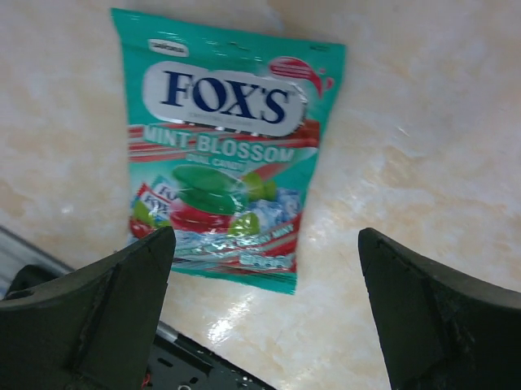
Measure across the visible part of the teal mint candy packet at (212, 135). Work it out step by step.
Real size ≈ 16.6 cm
Opposite edges: (190, 273), (229, 30)
Size in pixels = √((229 − 190)² + (273 − 30)²) = 246 px
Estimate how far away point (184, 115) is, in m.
0.193
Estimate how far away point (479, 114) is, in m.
0.200
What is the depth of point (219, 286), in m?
0.275
